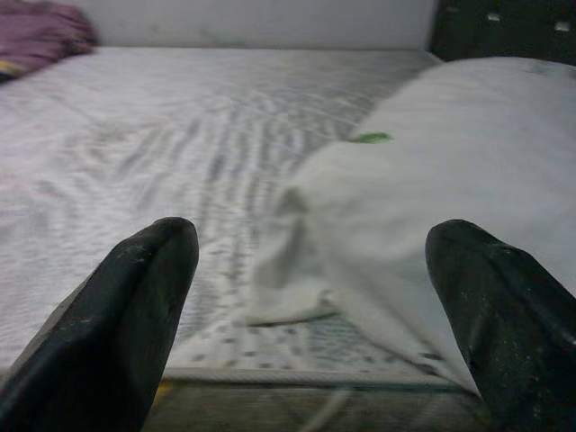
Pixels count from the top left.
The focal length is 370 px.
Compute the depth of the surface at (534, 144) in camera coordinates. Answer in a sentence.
The surface at (534, 144) appears at a camera distance of 0.291 m.
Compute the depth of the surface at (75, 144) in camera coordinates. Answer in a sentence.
The surface at (75, 144) appears at a camera distance of 0.643 m.
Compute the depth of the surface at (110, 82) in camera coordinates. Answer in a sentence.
The surface at (110, 82) appears at a camera distance of 0.959 m.
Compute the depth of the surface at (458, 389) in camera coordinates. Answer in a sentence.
The surface at (458, 389) appears at a camera distance of 0.284 m.
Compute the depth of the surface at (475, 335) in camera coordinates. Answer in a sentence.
The surface at (475, 335) appears at a camera distance of 0.078 m.
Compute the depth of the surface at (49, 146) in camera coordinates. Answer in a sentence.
The surface at (49, 146) appears at a camera distance of 0.635 m.
